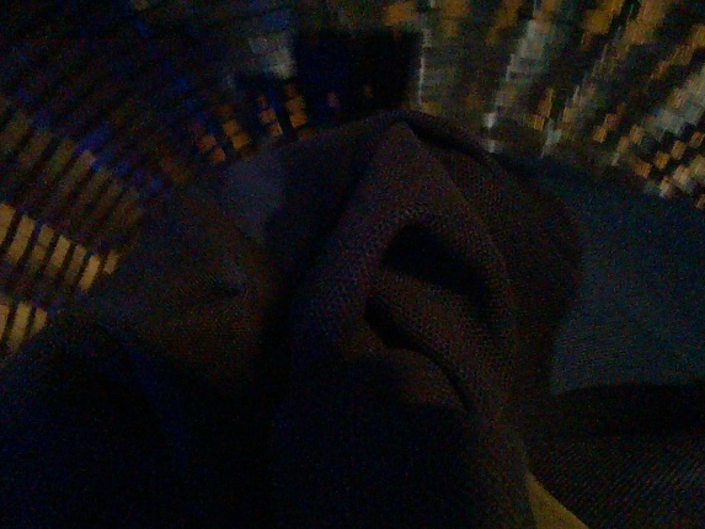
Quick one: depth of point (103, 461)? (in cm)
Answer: approx. 7.1 cm
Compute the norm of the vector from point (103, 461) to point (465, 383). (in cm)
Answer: approx. 5.5 cm
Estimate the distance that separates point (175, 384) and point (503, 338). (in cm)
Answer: approx. 5.2 cm
